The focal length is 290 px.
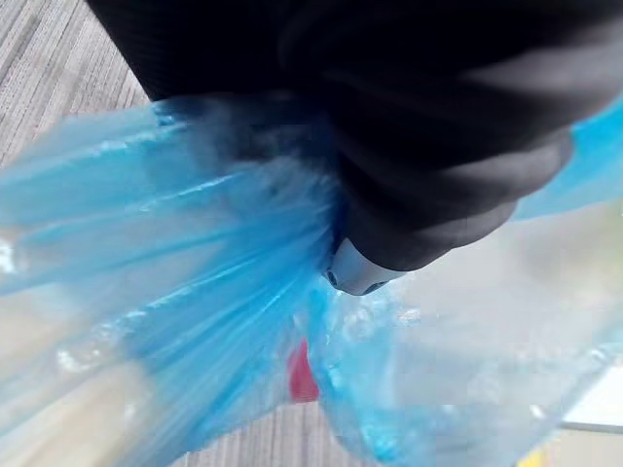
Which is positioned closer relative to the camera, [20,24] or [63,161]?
[63,161]

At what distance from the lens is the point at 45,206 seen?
81 mm

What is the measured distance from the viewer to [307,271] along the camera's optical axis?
0.096 meters

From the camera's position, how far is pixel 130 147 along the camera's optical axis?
76mm

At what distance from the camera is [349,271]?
0.290ft

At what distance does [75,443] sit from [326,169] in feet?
0.388

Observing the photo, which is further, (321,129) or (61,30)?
(61,30)

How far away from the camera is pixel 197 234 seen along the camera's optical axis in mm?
87

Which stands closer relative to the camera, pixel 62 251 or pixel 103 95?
pixel 62 251

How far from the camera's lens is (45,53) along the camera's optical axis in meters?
0.588

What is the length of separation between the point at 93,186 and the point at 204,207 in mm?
29

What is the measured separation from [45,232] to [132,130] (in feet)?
0.131

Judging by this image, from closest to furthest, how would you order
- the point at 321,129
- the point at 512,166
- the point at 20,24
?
1. the point at 512,166
2. the point at 321,129
3. the point at 20,24

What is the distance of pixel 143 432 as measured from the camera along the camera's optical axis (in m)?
0.098

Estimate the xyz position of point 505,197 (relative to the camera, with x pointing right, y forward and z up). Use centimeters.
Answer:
(3.7, 5.8, 0.9)

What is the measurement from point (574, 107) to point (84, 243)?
4.52 inches

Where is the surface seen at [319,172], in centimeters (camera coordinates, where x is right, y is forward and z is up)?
(0.0, 7.9, 1.9)

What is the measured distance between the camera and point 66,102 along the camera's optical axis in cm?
60.1

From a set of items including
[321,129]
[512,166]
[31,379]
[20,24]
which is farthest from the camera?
[20,24]

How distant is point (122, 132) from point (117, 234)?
2.9 centimetres

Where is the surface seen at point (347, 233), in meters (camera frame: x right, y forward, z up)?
(0.008, 0.080, 0.002)

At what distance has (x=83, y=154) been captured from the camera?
7.7 centimetres

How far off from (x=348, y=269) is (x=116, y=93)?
83.1cm
